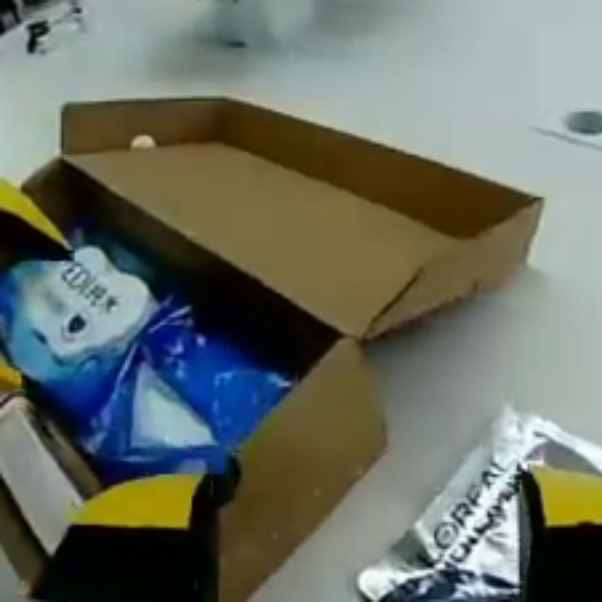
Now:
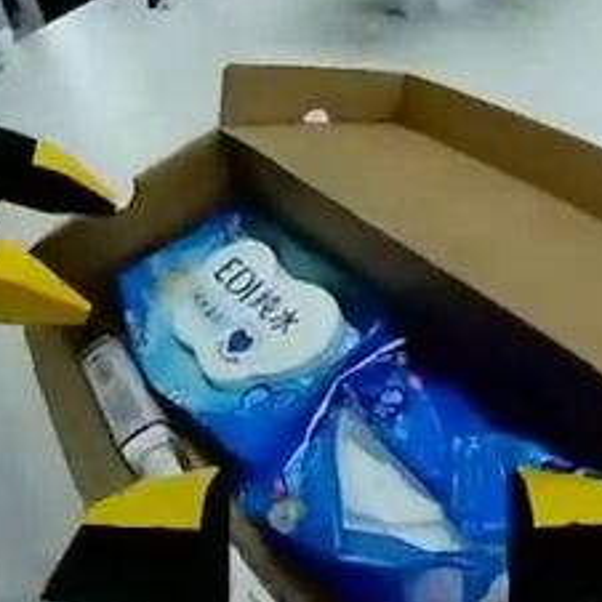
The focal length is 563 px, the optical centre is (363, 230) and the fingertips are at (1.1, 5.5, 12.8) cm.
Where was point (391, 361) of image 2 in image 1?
[180, 324]
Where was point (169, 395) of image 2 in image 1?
[27, 374]
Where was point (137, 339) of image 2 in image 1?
[5, 336]
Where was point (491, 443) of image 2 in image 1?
[244, 375]
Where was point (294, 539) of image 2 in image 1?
[97, 454]
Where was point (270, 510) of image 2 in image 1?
[87, 440]
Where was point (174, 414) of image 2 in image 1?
[30, 386]
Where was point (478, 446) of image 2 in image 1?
[232, 377]
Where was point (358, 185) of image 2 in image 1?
[164, 193]
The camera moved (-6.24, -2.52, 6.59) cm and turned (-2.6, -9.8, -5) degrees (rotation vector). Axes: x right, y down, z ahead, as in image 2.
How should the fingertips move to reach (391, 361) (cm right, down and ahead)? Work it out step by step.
Match in image 1: (180, 324)
Lens distortion: too large to triangulate
Estimated depth ≈ 23.1 cm
Right of the camera = (x − centre x) × depth ÷ focal length = (391 − 363) × 23.1 ÷ 563 = 1.1 cm
Down from the camera = (y − centre y) × depth ÷ focal length = (361 − 230) × 23.1 ÷ 563 = 5.4 cm
From the fingertips = (right, down, depth) − fingertips = (1.1, 5.4, 23.1) − (1.1, 5.5, 12.8) = (0.0, -0.1, 10.3) cm
Would closing now pinch that exact spot? no
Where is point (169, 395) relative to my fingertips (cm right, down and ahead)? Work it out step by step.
Match in image 1: (27, 374)
Lens distortion: too large to triangulate
Estimated depth ≈ 26.2 cm
Right of the camera ≈ -9.8 cm
Down from the camera ≈ 8.3 cm
From the fingertips = (right, down, depth) − fingertips = (-9.8, 8.3, 26.2) − (1.1, 5.5, 12.8) = (-10.9, 2.8, 13.4) cm
Would closing now pinch that exact spot? no
